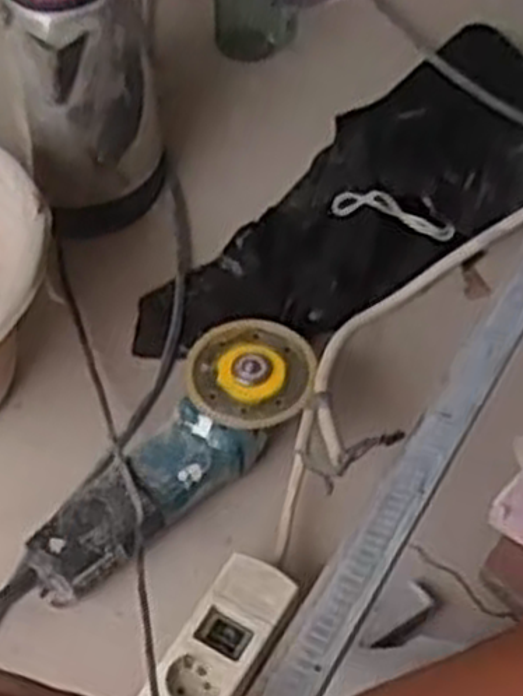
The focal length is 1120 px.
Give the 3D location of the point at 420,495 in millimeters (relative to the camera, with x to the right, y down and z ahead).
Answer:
(81, 76, 575)

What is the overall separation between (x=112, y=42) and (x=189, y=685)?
1.674ft

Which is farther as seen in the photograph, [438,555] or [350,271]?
[350,271]

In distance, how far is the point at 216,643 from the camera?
29.78 inches

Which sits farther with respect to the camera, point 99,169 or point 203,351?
point 99,169

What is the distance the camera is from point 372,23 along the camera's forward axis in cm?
119.4

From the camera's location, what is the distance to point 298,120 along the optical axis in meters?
1.190

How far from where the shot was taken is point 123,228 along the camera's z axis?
3.376ft

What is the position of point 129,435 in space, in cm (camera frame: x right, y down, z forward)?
(-10.6, 7.0, 88.9)

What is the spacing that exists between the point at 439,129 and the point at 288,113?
0.642ft

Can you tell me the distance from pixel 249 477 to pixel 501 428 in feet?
0.647

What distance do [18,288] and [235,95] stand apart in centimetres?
48.9

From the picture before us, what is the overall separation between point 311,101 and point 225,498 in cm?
49.4

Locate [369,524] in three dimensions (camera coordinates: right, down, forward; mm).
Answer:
(54, 89, 558)

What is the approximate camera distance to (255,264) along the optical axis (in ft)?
3.338

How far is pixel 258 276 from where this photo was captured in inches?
39.91

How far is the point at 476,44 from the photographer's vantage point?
1.178 m

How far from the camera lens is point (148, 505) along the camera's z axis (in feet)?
2.681

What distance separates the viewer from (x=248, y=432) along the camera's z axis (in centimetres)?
83.4

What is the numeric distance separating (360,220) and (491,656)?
66.9cm
